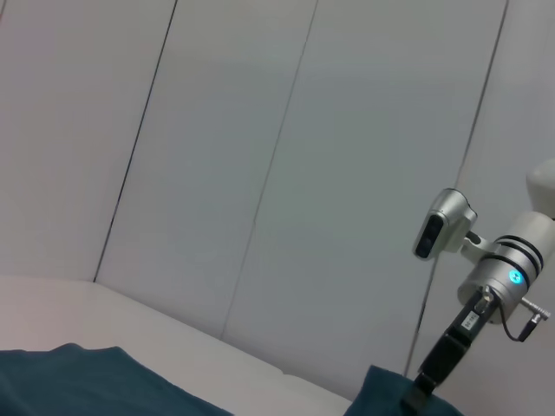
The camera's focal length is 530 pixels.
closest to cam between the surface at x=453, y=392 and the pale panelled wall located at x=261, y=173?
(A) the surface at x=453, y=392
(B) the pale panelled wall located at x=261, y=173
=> (A) the surface at x=453, y=392
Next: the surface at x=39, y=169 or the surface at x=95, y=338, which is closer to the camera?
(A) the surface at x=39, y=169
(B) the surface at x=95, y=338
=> (B) the surface at x=95, y=338
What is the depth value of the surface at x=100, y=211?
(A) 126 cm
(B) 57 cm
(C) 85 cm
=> (A) 126 cm
